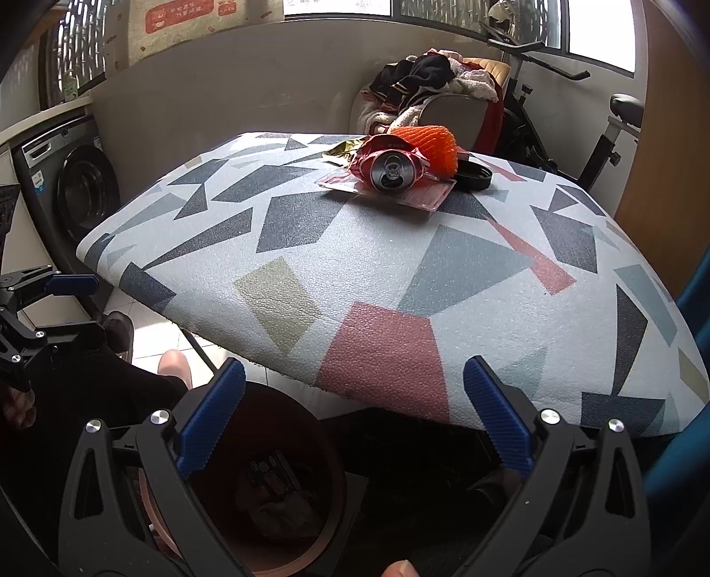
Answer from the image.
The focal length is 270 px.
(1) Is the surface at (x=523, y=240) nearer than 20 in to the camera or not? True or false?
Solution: True
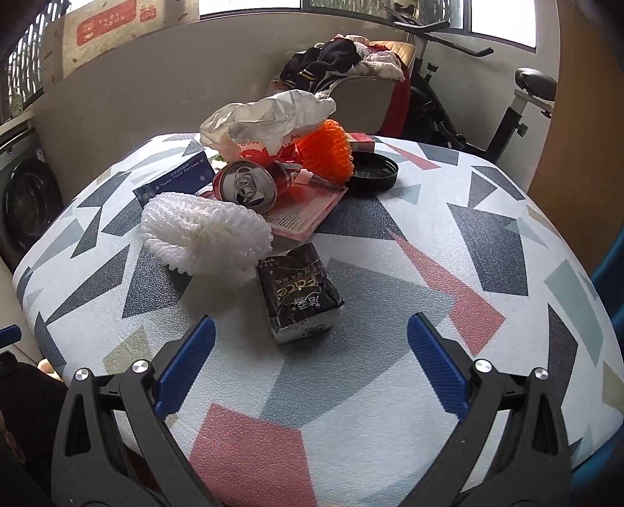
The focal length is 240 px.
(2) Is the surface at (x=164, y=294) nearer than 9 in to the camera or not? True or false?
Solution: True
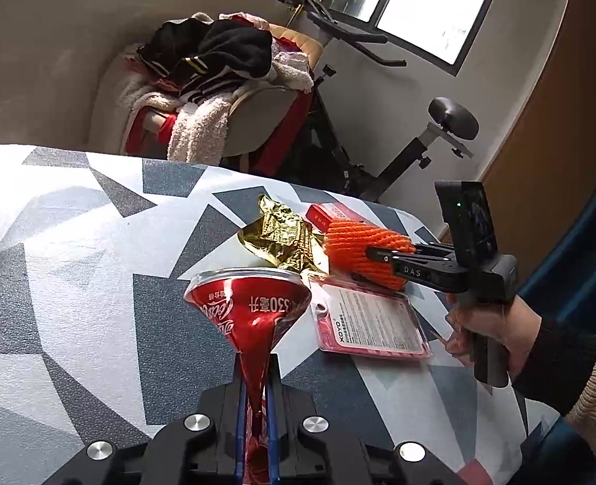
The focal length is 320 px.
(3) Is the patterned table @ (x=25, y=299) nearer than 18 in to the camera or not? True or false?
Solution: True
